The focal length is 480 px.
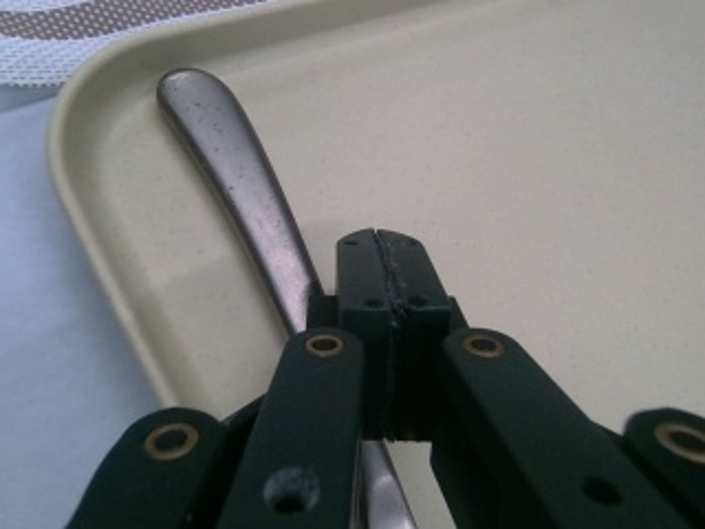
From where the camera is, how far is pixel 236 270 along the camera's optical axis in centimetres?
10.9

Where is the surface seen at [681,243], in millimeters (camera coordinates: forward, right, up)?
(162, 108, 7)

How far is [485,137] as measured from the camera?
15.1cm

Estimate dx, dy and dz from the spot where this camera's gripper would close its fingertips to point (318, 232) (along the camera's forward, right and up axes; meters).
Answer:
(0.006, -0.012, 0.015)

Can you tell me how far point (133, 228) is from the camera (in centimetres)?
10.3

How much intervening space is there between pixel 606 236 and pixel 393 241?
88 millimetres

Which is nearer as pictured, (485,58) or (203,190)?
(203,190)

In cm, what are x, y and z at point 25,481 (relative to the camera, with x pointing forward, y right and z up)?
(8.5, -6.1, -4.1)

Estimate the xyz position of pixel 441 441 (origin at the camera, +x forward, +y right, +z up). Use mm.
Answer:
(78, 14, -29)

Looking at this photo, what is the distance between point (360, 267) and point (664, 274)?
116mm

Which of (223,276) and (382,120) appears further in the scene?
(382,120)

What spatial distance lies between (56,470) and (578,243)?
145 millimetres

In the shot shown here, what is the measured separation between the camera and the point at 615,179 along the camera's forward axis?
0.163 m

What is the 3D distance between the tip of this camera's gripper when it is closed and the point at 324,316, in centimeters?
2.7

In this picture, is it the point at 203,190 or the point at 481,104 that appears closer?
the point at 203,190

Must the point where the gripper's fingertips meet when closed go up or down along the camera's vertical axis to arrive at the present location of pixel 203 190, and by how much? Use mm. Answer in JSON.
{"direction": "up", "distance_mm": 25}

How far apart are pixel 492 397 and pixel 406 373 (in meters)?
0.020

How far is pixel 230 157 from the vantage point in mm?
113

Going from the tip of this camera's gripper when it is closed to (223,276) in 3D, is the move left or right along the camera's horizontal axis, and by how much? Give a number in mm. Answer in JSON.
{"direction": "left", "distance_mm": 33}

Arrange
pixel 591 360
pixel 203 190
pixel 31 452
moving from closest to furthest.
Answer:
pixel 31 452, pixel 203 190, pixel 591 360

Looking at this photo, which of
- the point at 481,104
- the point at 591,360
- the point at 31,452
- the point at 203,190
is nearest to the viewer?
the point at 31,452

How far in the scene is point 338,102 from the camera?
137 millimetres

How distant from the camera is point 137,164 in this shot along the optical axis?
0.109 m

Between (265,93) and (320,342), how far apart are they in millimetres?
83

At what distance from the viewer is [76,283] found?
10.0 centimetres

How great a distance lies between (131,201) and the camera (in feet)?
0.346

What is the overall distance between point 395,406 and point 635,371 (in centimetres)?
9.0
